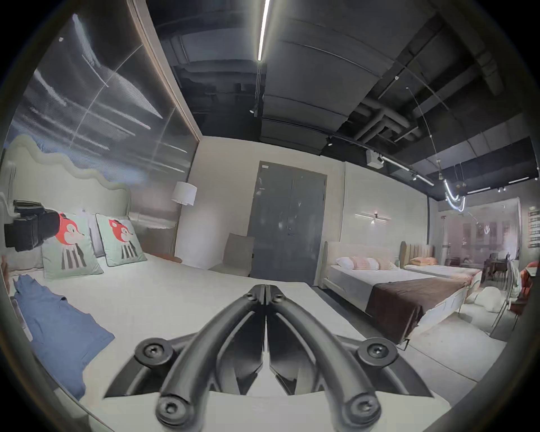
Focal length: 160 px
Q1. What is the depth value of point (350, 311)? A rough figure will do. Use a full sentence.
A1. In camera coordinates, point (350, 311) has a depth of 1.8 metres.

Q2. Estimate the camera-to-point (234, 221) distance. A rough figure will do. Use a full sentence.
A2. Point (234, 221) is at a depth of 2.9 metres.

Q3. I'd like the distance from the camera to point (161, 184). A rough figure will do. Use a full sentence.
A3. Looking through the camera, point (161, 184) is about 2.0 metres away.

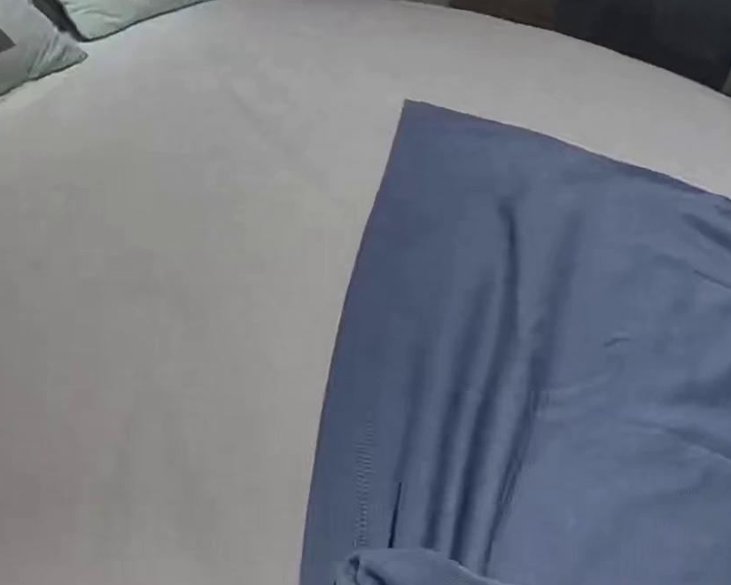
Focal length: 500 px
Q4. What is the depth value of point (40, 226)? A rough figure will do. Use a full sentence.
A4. In camera coordinates, point (40, 226) has a depth of 0.3 metres.

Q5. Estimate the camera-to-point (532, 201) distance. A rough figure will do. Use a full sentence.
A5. Point (532, 201) is at a depth of 0.3 metres.

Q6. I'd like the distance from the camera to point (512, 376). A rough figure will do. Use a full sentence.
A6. Looking through the camera, point (512, 376) is about 0.2 metres away.

